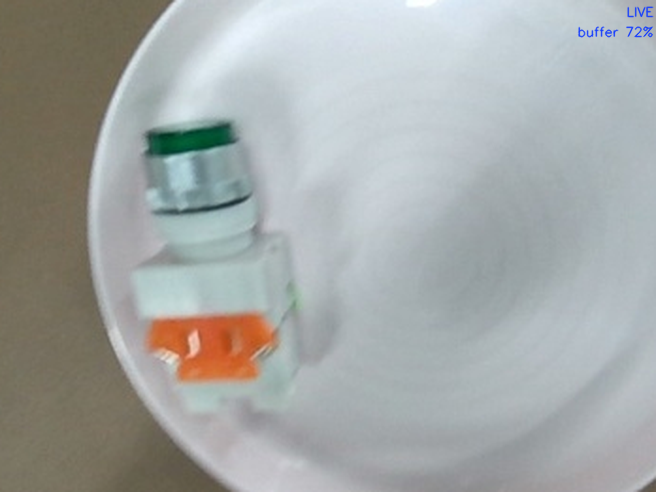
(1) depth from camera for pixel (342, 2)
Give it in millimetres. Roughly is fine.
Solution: Somewhere near 195 millimeters.
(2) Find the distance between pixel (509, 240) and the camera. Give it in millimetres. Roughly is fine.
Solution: About 206 millimeters.
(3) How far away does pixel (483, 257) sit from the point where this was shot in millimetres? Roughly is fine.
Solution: Close to 209 millimeters.
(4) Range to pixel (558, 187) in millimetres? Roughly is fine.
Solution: 200 millimeters from the camera.
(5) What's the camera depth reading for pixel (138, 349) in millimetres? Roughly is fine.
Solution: Its depth is about 217 millimeters.
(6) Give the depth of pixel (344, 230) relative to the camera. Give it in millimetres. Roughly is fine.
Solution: Roughly 214 millimeters.
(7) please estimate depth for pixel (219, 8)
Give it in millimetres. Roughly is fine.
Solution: I'd say 194 millimeters.
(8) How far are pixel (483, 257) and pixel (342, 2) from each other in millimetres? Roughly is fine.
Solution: Close to 79 millimeters.
